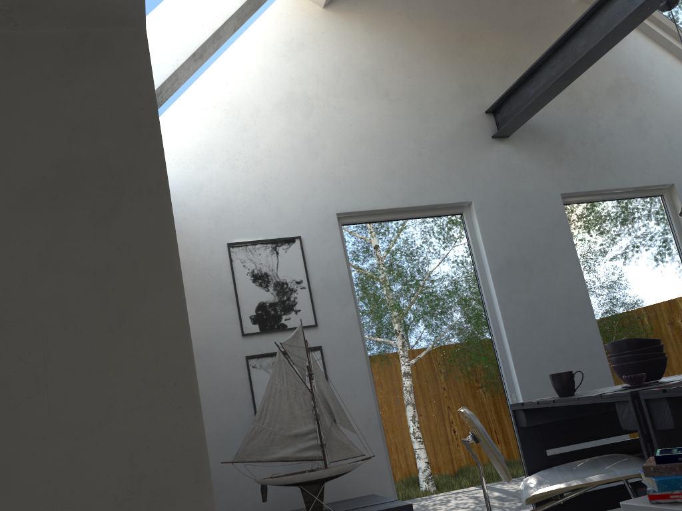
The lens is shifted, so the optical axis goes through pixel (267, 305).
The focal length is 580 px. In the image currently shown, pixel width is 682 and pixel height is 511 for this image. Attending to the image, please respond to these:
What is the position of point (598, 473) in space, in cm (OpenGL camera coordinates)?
(133, -68, -237)

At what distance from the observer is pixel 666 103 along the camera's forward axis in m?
4.48

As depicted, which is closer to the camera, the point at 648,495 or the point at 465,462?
the point at 648,495

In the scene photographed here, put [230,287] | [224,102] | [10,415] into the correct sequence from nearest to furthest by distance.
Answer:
[10,415], [230,287], [224,102]

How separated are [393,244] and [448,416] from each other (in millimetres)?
1163

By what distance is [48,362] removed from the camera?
4.98 feet

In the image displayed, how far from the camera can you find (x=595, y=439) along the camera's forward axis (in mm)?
2912

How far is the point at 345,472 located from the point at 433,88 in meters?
2.77

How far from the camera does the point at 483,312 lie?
390 centimetres

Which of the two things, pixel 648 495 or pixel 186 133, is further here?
pixel 186 133

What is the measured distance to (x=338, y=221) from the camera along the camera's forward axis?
150 inches

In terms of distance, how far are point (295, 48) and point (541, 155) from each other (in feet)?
6.22

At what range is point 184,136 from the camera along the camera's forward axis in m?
3.68

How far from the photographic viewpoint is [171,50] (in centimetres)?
268

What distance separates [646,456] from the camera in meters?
2.10

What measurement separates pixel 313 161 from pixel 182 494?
2.76m

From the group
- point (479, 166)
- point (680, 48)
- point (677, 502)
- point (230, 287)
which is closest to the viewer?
point (677, 502)

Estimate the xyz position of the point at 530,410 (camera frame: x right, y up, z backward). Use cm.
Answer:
(125, -51, -279)

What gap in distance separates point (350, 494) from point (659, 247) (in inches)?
117

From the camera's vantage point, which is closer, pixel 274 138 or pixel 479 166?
pixel 274 138

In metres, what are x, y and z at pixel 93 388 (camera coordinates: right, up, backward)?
(-0.46, -0.22, -1.52)

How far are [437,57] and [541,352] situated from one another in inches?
86.2

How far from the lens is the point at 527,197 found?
4.05 meters
